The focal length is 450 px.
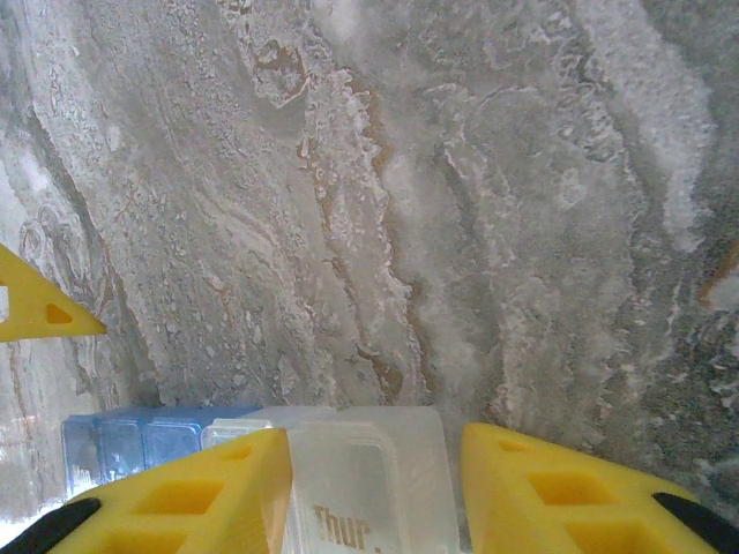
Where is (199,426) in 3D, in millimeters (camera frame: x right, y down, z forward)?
(-40, 35, 105)

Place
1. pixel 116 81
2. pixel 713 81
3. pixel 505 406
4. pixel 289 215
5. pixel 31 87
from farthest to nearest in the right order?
pixel 31 87 → pixel 116 81 → pixel 289 215 → pixel 505 406 → pixel 713 81

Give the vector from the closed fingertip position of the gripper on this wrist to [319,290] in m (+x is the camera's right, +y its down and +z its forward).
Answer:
(-0.015, -0.032, 0.025)

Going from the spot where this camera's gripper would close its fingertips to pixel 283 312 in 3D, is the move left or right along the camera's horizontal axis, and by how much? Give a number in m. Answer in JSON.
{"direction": "left", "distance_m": 0.026}

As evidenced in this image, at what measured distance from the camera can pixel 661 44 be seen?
0.074 metres

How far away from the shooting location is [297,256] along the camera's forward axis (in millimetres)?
123

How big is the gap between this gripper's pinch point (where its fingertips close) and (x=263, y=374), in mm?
51

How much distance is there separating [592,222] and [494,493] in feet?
0.163

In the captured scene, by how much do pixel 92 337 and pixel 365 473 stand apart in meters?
0.162

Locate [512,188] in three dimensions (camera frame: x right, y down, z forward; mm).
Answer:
(28, -18, 89)

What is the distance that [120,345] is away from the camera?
181 millimetres

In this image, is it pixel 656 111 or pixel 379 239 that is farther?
pixel 379 239

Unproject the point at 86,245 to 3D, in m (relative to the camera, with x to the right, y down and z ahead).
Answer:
(-0.124, -0.014, 0.195)

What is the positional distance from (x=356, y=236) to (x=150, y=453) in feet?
0.260

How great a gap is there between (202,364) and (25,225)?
0.161 m

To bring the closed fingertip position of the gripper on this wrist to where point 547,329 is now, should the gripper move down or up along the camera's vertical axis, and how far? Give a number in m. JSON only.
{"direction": "up", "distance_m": 0.025}

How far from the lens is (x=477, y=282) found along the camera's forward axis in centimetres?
9.4

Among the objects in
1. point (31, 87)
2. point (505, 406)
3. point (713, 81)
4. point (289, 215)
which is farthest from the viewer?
point (31, 87)

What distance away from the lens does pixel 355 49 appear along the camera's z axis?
11.0 centimetres

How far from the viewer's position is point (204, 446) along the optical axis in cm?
10.3

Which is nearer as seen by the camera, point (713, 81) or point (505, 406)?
point (713, 81)

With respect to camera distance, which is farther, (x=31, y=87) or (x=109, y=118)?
(x=31, y=87)

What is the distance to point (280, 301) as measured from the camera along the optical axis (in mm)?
127

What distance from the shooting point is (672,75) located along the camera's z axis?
0.073m

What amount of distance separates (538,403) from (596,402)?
10mm

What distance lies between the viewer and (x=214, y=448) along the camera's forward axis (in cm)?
8.1
